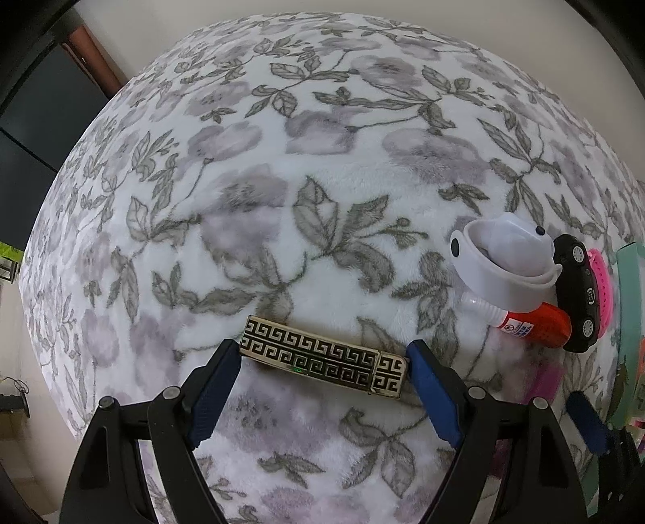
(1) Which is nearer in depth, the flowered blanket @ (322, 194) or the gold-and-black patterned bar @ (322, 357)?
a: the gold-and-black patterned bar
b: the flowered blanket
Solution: a
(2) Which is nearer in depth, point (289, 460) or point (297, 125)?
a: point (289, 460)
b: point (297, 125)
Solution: a
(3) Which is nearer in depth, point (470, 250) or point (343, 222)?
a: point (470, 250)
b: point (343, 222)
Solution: a
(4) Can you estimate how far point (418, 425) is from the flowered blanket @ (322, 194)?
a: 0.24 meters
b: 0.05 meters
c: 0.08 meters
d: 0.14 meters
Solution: d
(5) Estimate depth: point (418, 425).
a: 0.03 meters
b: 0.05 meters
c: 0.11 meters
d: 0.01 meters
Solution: c
